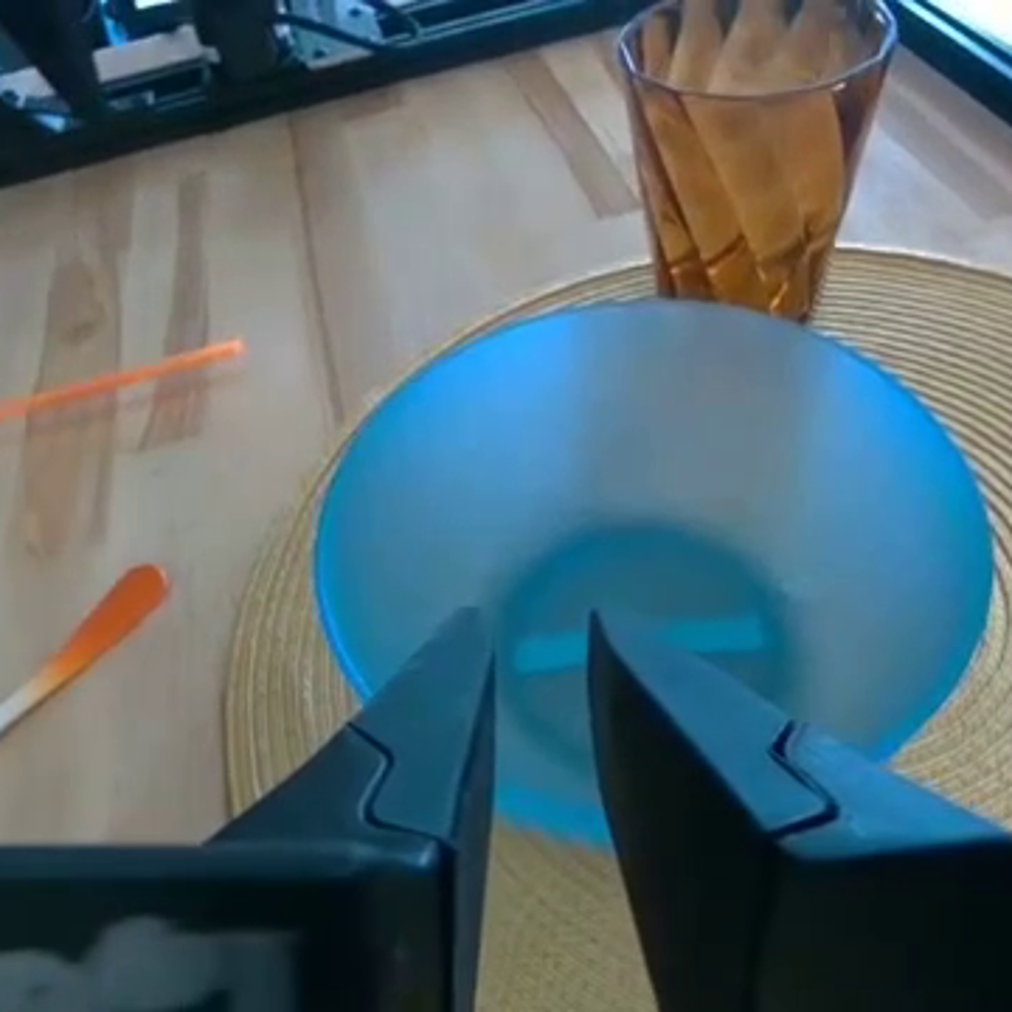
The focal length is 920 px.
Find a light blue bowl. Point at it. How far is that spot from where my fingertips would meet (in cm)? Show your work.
Where the fingertips would meet: pixel (562, 658), depth ≈ 10.9 cm
Light blue bowl: pixel (653, 459), depth ≈ 31.4 cm
Forward = object depth - fingertip depth = 31.4 - 10.9 = 20.5 cm
Right of the fingertips ≈ 5.1 cm
Down from the fingertips ≈ -3.3 cm
Distance = sqrt(forward^2 + right^2 + down^2) = sqrt(20.5^2 + 5.1^2 + (-3.3)^2) = 21.4 cm
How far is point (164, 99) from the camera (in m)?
0.567
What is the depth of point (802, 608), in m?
0.285
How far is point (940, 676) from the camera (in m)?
0.210
